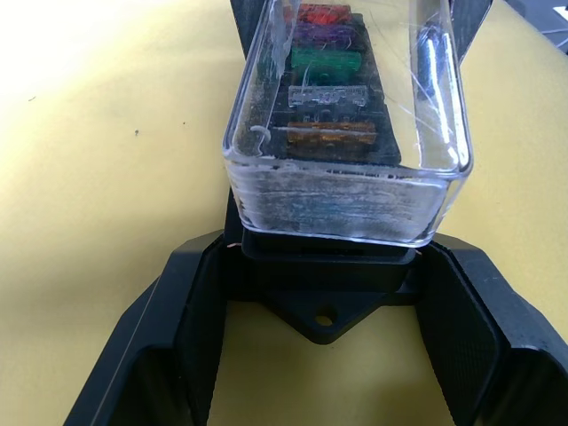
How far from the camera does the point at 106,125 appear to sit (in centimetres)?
13.9

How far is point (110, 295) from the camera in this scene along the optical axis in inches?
3.71

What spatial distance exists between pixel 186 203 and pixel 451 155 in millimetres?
78

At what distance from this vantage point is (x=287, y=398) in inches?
3.23

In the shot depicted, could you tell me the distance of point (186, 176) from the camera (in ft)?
0.405

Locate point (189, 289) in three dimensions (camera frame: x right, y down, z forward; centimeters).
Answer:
(-1.8, 1.5, 6.5)

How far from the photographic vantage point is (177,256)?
0.244 ft

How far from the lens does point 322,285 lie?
8.2 centimetres

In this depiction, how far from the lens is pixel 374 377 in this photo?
0.085 m

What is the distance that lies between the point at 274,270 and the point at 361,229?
0.022 metres

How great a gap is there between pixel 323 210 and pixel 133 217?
6.8cm

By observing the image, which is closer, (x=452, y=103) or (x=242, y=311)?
(x=452, y=103)

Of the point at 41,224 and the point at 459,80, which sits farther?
the point at 41,224

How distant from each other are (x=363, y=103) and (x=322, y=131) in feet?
0.044

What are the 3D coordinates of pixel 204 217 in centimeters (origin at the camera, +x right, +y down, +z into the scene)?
(-2.3, 0.2, 10.3)

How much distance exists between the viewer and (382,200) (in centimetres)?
6.3
